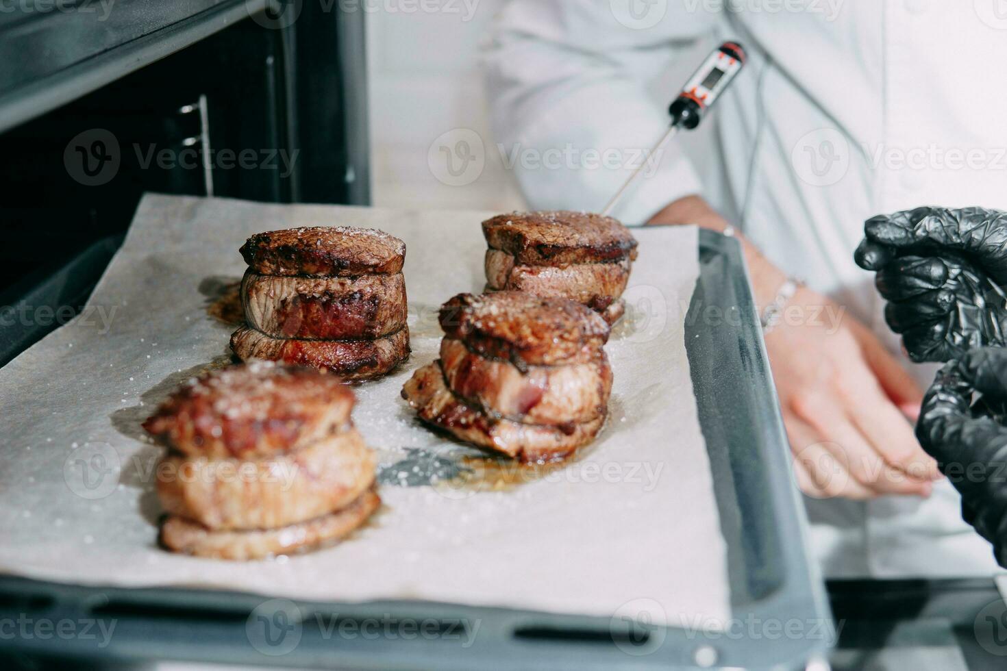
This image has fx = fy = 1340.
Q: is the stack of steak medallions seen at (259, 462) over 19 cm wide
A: no
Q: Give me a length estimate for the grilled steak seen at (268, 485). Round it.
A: 9 cm
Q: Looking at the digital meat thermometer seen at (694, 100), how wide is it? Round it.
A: 2 cm
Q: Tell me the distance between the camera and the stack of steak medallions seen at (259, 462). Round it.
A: 55 cm
